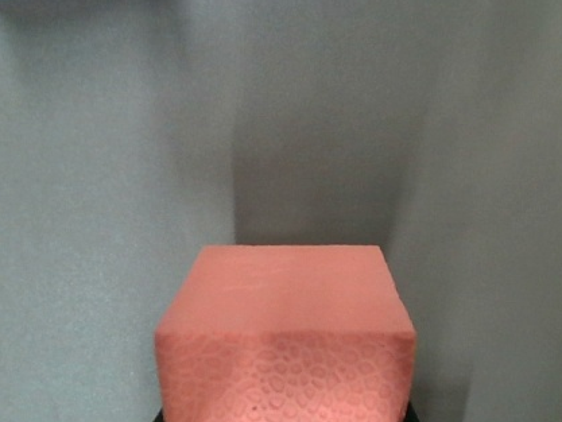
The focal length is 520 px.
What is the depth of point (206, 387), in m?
0.117
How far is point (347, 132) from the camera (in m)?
0.205
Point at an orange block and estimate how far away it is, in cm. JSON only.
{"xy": [285, 344], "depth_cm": 11.6}
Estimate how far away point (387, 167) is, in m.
0.213
